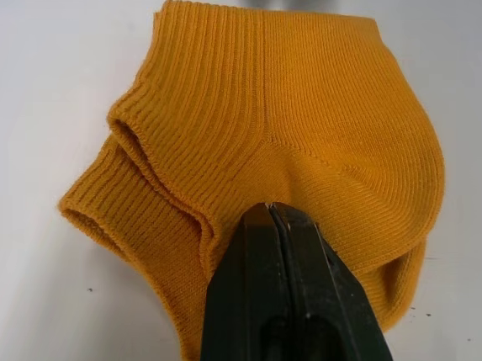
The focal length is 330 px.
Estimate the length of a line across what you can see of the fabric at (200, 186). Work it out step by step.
True size ≈ 10.9 cm
Opposite edges: (71, 222), (429, 123)
Size in pixels = √((429 − 71)² + (222 − 123)²) = 371 px
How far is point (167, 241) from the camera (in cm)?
8.6
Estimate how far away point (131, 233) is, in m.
0.082
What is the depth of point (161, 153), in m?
0.087
